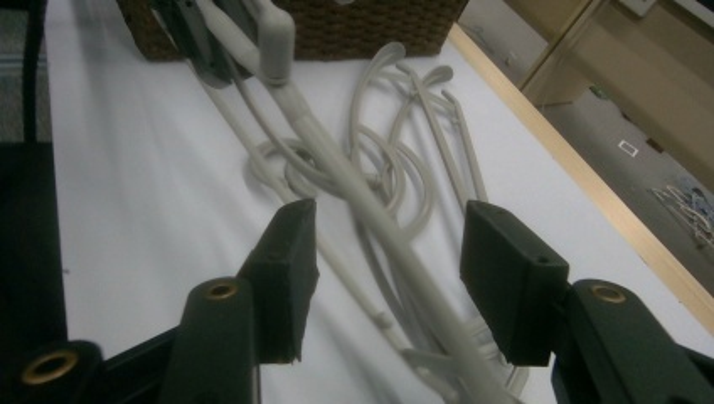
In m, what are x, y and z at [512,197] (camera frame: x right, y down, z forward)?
(0.168, -0.004, 0.392)

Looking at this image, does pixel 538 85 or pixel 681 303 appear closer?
pixel 681 303

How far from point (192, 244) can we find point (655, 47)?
170.3 centimetres

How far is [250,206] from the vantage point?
28.8 centimetres

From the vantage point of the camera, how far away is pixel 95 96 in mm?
303

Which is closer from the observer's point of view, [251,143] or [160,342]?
[160,342]

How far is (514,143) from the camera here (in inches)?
17.86

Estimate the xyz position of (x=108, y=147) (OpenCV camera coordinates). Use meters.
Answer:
(-0.191, -0.042, 0.280)

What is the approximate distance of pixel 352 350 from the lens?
24.7 cm

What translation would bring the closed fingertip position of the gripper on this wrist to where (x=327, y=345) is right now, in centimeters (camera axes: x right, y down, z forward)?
(-2.8, 9.0, 13.2)

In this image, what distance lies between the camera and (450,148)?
0.410 m

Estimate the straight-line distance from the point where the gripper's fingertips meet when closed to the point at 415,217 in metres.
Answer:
0.226

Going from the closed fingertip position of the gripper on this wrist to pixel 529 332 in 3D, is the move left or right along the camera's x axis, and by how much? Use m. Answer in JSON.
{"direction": "right", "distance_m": 0.026}

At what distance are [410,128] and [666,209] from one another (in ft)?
6.428

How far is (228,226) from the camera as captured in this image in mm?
273

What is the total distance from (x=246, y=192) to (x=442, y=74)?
30.5cm

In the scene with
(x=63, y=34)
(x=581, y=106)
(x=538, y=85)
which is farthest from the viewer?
(x=581, y=106)

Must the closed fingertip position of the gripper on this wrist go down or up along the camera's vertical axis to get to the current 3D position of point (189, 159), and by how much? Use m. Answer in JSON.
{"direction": "up", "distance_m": 0.041}

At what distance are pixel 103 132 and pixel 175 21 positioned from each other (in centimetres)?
17.0

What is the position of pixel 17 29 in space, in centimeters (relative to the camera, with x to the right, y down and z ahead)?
(-109.0, -55.6, 117.6)

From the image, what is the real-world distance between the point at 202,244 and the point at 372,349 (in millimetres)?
140

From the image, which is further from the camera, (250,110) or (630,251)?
(630,251)

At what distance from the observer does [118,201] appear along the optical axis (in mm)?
259

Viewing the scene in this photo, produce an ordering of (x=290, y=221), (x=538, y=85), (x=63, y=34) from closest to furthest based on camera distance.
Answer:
1. (x=290, y=221)
2. (x=63, y=34)
3. (x=538, y=85)

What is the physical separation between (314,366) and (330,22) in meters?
0.343

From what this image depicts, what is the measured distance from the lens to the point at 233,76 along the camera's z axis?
18.4cm

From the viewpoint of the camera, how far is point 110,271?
23.0cm
